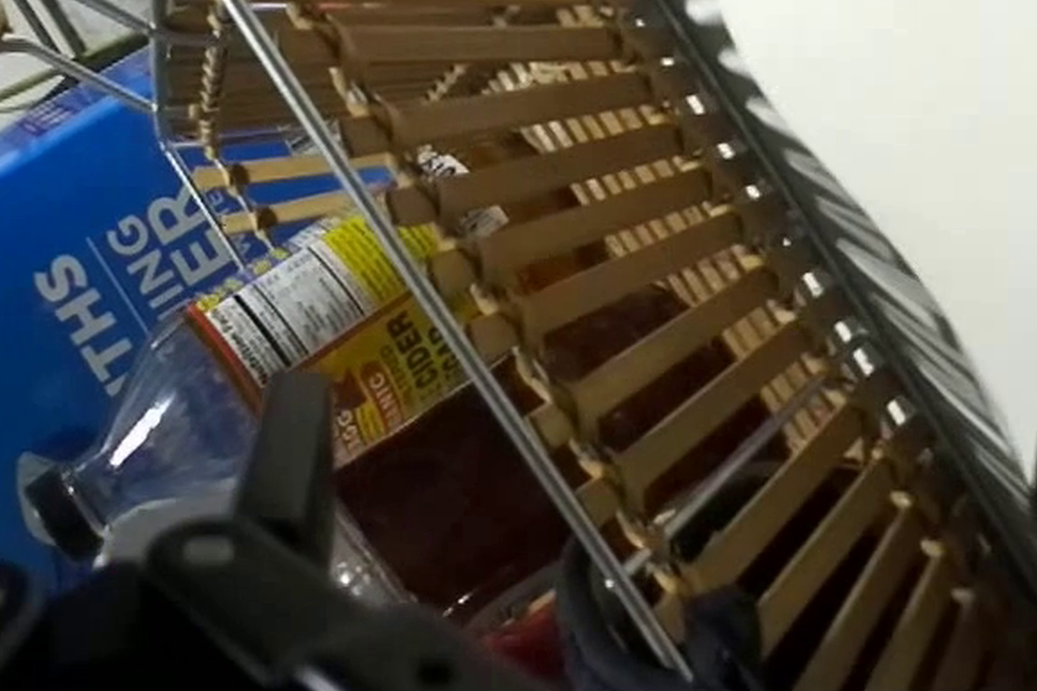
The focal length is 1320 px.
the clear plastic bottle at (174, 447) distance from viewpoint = 40.9 cm.
